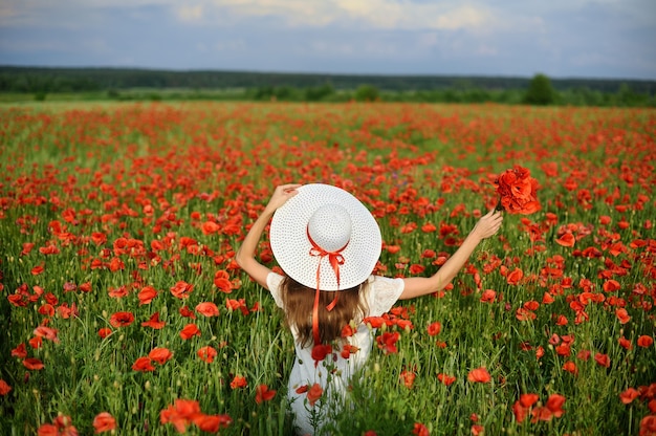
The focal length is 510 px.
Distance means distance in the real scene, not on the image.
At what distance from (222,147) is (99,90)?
164 feet

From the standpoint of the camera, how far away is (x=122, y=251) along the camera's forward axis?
321cm

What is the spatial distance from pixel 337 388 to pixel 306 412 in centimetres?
18

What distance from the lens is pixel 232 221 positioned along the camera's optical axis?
3889 millimetres

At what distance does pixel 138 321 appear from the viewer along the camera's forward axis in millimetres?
3020

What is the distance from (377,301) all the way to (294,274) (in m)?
0.51

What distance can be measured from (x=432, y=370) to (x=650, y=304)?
4.11 ft

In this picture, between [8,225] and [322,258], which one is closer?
[322,258]

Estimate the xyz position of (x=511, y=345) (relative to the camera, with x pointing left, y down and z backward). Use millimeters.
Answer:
(-1018, 705, -2797)

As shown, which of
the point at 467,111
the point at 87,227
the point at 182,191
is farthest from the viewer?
the point at 467,111

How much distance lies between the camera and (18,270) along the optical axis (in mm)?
3428

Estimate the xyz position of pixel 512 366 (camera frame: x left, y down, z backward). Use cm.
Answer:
(-100, 81, -274)

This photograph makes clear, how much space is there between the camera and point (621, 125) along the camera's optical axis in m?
15.0

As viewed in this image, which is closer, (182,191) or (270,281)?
(270,281)

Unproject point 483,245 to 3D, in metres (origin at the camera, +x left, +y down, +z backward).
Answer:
(-1.07, 0.19, -3.49)

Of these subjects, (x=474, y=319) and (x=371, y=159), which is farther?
(x=371, y=159)

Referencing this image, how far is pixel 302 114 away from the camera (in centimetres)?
1823

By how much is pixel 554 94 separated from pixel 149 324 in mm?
47201

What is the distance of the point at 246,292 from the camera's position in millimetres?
3492

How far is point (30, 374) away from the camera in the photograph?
2.41 metres

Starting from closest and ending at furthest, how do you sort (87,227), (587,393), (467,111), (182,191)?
(587,393)
(87,227)
(182,191)
(467,111)

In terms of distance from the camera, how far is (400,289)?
8.28 feet

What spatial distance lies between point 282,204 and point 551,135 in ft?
35.9
